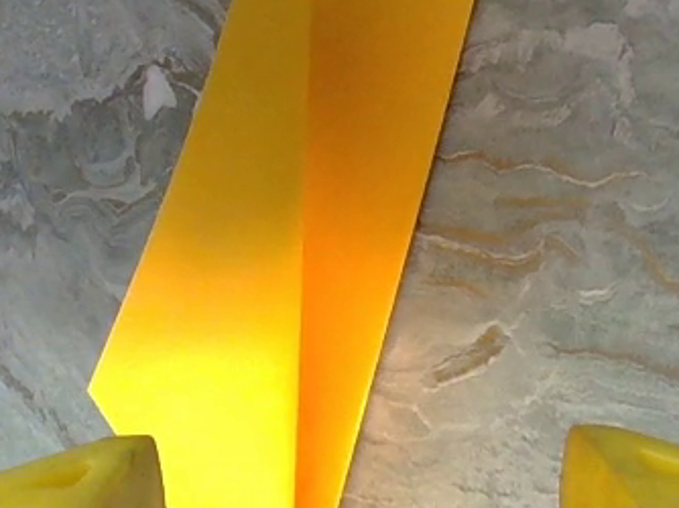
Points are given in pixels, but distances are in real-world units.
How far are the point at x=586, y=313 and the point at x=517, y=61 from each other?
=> 2.1 inches.
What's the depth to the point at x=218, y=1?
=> 9.3 inches.
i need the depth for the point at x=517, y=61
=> 6.3 inches.
